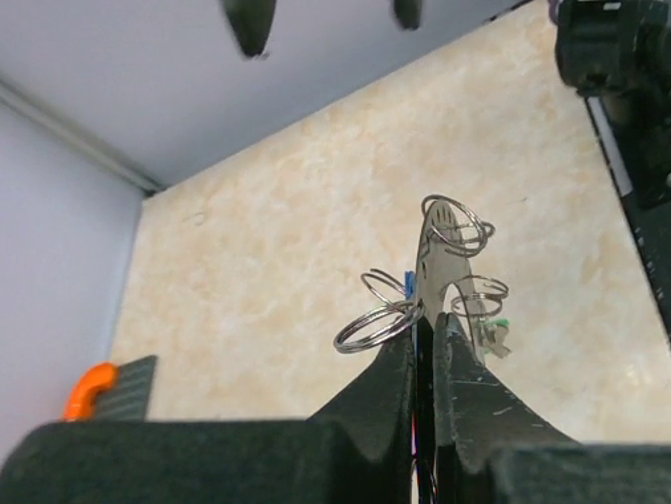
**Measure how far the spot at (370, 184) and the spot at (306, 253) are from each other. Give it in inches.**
roughly 4.5 inches

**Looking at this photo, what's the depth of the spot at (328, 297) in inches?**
Close to 25.7 inches.

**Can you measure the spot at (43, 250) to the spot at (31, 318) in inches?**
It's about 4.0 inches.

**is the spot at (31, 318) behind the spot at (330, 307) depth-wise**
yes

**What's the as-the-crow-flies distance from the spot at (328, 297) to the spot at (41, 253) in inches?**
About 17.8 inches.

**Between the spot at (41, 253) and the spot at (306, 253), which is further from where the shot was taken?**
The spot at (41, 253) is the more distant one.

